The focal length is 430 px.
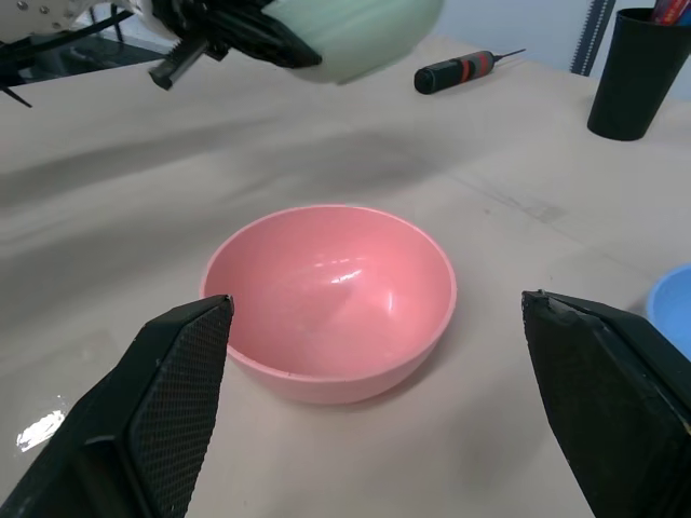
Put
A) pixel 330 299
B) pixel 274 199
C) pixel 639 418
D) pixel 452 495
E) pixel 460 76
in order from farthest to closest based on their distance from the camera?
pixel 460 76
pixel 274 199
pixel 330 299
pixel 452 495
pixel 639 418

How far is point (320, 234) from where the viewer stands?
279 millimetres

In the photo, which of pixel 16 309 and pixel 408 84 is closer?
pixel 16 309

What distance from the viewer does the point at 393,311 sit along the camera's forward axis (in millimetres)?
271

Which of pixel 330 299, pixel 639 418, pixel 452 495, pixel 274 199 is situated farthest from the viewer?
pixel 274 199

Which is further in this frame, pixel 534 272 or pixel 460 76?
pixel 460 76

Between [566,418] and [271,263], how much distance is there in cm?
21.1

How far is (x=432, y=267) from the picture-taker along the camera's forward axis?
9.93 inches

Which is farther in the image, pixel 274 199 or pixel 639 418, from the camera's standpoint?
pixel 274 199

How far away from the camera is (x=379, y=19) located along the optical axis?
0.254 metres

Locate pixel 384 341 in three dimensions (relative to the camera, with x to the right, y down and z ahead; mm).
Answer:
(27, 50, 254)

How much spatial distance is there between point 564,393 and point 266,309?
0.664 feet

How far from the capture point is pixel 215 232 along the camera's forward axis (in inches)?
13.37

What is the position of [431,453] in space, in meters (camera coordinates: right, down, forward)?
(0.044, 0.095, 0.206)

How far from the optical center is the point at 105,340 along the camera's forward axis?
0.852 feet

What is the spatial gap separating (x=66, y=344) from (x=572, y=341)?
27.9 cm

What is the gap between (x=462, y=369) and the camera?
0.241 m

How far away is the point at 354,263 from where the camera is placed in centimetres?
28.8

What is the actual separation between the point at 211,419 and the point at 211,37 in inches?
10.00

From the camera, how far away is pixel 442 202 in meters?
0.375

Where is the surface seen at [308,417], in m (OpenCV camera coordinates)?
(-0.017, 0.082, 0.221)

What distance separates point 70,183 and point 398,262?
1.060 feet

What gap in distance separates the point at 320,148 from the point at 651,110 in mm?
356
